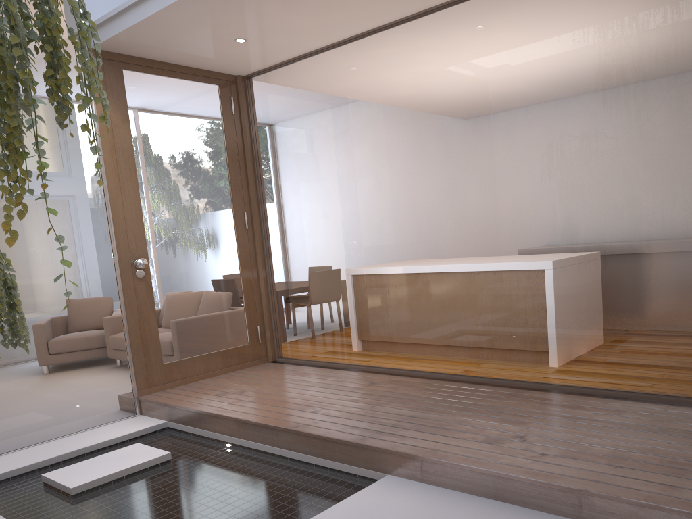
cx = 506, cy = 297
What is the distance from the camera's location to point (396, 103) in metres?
3.93

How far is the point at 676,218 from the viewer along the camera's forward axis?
9.81 ft

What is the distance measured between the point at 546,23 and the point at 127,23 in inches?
104

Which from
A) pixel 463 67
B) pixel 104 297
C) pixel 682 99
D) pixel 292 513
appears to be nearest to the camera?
pixel 292 513

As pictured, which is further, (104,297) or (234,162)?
(234,162)

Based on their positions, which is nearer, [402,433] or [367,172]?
[402,433]

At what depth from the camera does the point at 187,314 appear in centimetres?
448

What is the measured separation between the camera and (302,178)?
458cm

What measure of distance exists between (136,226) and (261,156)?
1.14 metres

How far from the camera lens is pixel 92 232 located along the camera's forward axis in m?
3.93

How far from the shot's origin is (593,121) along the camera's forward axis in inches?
125

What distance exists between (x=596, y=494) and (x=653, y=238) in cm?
147

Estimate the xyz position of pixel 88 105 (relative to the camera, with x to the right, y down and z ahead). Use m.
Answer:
(-1.11, -0.51, 1.50)

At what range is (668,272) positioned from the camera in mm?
3052

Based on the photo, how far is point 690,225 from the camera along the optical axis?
2952mm

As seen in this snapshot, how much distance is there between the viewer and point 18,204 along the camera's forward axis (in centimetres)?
139

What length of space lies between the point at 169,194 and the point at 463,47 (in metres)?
2.54

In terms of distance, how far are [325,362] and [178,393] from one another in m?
1.07

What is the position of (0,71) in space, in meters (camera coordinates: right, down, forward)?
(-1.36, -0.60, 1.52)

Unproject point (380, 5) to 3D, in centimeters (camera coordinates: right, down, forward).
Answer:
(-82, -183, 356)

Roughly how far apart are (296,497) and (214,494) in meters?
0.46

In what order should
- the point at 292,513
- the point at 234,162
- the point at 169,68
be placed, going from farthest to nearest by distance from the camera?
the point at 234,162 > the point at 169,68 > the point at 292,513
